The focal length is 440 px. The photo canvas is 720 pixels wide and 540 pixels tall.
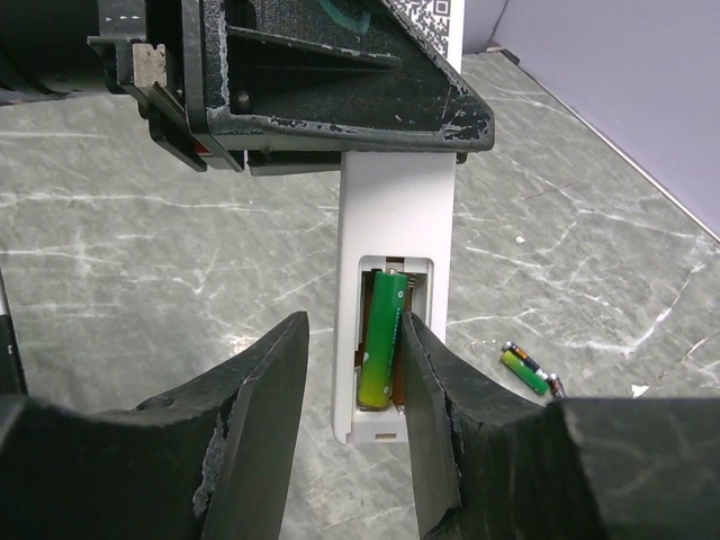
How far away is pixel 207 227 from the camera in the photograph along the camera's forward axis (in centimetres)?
38.1

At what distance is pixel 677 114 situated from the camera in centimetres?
57.5

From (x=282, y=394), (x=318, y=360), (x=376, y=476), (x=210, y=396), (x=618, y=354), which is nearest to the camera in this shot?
(x=210, y=396)

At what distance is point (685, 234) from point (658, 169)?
11.8 centimetres

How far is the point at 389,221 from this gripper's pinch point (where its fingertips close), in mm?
37

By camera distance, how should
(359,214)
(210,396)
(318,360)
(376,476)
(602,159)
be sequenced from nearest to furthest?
1. (210,396)
2. (359,214)
3. (376,476)
4. (318,360)
5. (602,159)

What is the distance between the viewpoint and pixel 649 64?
1.913 feet

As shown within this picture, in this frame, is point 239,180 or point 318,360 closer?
point 318,360

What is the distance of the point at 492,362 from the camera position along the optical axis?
1.210 ft

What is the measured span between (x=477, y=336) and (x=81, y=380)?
29.7 cm

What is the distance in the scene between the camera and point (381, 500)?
28.7 cm

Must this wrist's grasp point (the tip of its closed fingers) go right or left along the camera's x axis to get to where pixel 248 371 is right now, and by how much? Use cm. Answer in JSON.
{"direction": "left", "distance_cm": 2.0}

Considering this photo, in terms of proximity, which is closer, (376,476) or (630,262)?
(376,476)

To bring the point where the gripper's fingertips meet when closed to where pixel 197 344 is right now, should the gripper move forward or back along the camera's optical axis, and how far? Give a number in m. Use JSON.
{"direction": "forward", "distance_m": 0.170}

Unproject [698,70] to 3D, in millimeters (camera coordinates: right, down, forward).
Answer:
(407, -244, 542)

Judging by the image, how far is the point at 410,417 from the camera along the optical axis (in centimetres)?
11.1

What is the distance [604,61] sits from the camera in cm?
63.0

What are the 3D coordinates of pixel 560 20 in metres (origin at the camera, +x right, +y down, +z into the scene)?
(0.291, -0.373, 0.663)

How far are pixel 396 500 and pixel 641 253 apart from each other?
1.314ft

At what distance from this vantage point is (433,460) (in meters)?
0.074

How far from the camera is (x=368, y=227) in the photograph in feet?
0.449

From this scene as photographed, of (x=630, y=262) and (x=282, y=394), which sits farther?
(x=630, y=262)

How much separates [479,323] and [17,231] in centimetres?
38.0

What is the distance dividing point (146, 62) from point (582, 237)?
1.613 feet

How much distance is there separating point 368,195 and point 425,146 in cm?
2.2

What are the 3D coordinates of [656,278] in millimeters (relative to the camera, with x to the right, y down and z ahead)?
(316, 12, 482)

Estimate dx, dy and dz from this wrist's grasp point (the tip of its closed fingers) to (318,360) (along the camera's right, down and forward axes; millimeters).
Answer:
(-32, 52, 185)
